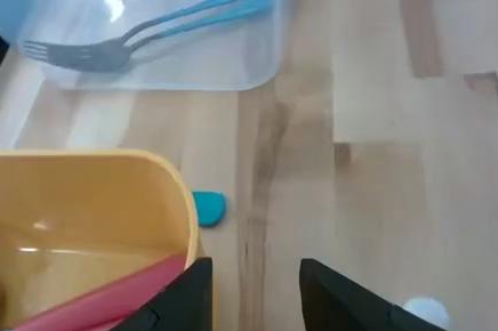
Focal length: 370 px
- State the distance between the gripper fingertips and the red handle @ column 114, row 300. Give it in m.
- 0.090 m.
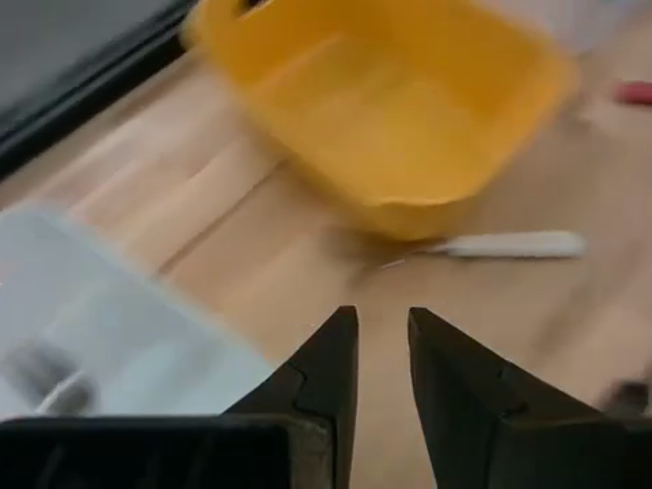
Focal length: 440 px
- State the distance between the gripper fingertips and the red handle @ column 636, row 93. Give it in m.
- 0.341 m.
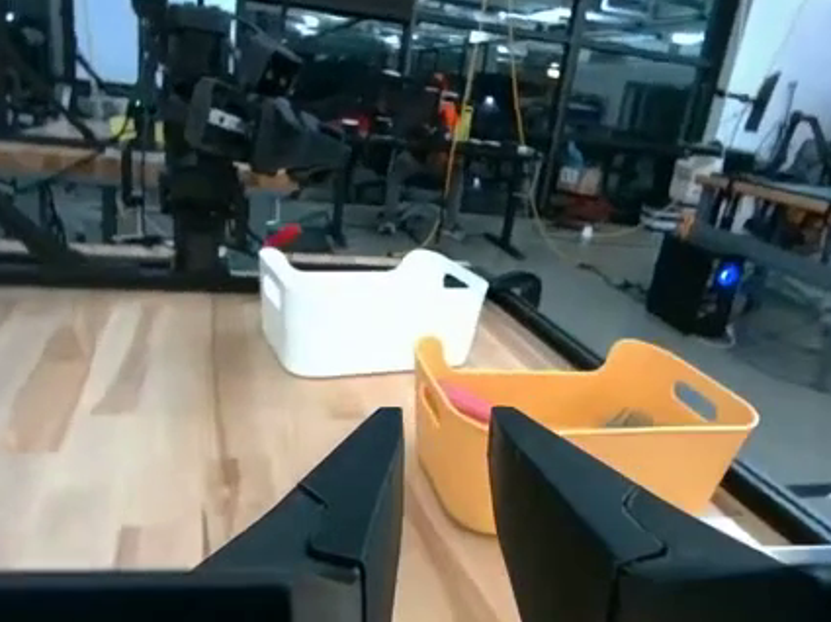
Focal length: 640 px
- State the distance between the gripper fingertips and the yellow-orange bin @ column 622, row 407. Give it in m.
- 0.422 m.
